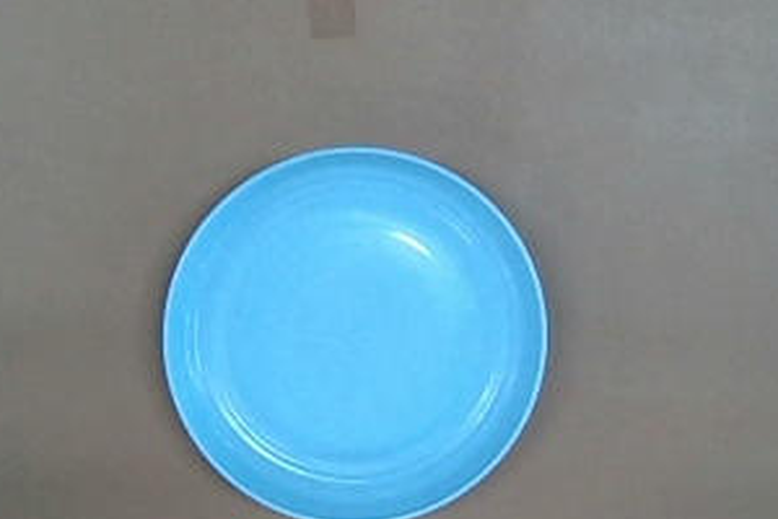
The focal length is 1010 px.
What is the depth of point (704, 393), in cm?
55.9
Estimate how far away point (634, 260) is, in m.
0.54
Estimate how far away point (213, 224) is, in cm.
51.0
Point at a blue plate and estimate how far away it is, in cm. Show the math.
Pixel: (356, 341)
Endpoints: (162, 338), (548, 338)
Size in the image = 548 − 162 = 386 px
Actual size ≈ 19.9 cm
Depth = focal length × actual size / size in the image = 1010 × 19.9 / 386 = 52.1 cm
